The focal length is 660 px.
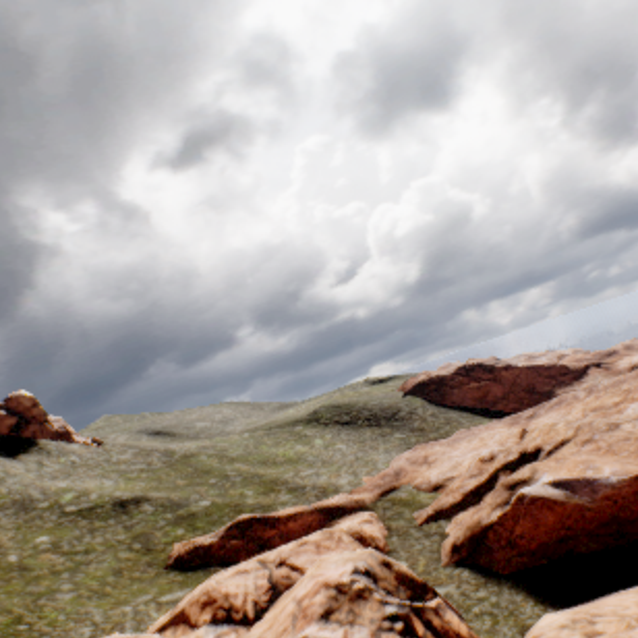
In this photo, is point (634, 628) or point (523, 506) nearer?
point (634, 628)

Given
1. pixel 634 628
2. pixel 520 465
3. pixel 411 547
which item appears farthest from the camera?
pixel 520 465

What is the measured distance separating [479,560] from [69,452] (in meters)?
52.1

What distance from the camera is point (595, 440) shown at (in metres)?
55.1

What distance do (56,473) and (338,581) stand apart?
1902 inches

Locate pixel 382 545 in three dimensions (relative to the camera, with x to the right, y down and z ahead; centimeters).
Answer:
(502, 1805, 5243)

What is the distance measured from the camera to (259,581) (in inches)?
1758

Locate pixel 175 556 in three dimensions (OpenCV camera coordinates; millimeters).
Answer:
(-11566, 19251, 53617)

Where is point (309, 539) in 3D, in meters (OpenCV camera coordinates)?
(-0.67, 16.76, 50.09)

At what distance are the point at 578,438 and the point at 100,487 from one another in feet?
155

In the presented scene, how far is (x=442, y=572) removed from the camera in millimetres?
47877

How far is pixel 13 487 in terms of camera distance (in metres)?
68.3

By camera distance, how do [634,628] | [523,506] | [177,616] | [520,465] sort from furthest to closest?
1. [520,465]
2. [523,506]
3. [177,616]
4. [634,628]

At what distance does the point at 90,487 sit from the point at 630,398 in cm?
5797

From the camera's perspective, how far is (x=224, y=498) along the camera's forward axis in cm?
6569

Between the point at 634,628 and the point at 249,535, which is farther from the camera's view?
the point at 249,535

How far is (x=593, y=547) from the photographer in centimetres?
4751

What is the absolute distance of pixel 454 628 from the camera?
36.8 m

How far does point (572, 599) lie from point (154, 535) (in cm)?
3490

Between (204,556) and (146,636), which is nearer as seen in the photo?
(146,636)

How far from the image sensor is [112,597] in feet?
158

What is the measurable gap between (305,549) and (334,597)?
12913mm

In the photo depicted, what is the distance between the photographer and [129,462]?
7827 cm
